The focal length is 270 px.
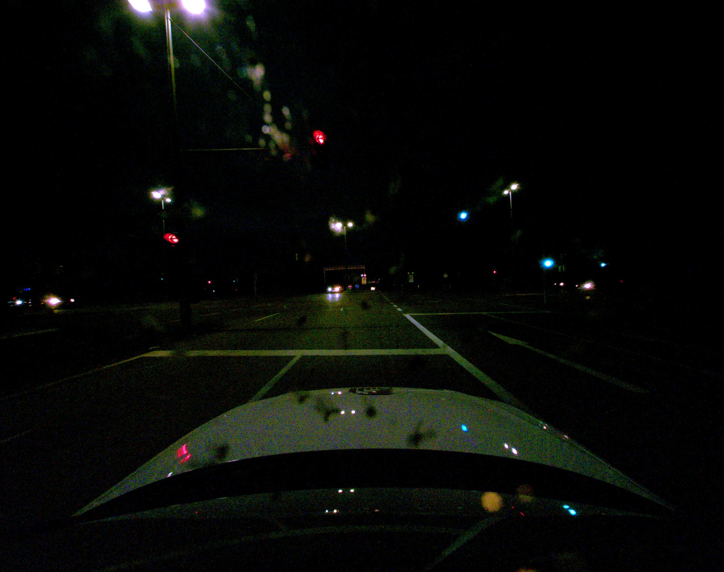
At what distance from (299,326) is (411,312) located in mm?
6238

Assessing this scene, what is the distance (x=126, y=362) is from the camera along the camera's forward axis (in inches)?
226

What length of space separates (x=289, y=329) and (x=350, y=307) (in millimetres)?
8974

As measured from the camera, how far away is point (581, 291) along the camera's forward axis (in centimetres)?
2757

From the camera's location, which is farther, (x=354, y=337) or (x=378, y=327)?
(x=378, y=327)

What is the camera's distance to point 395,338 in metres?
7.53

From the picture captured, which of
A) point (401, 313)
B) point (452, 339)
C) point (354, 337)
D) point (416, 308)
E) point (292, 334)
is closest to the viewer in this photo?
point (452, 339)

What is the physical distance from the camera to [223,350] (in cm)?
649

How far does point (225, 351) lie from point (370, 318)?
6.64 metres

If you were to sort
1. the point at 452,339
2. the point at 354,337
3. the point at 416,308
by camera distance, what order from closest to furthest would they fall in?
the point at 452,339, the point at 354,337, the point at 416,308

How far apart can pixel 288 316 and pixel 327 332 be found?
5.83 meters

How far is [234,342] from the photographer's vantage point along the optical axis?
7.46 meters

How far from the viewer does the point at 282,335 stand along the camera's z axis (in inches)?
332

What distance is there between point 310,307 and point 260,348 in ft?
42.4

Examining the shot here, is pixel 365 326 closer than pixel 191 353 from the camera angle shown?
No

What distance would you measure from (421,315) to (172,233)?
10.4 m

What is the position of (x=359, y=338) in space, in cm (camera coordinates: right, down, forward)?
(-22, 152, 766)

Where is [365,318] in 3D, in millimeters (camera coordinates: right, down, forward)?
(-76, 1516, 12050)

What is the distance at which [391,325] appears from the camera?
10092 mm

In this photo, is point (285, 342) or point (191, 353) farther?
point (285, 342)

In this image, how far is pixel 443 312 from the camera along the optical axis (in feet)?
46.8

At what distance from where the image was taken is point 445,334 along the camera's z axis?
8072 mm

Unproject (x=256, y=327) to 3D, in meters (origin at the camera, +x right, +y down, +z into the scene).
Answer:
(-4.25, 1.62, 10.39)
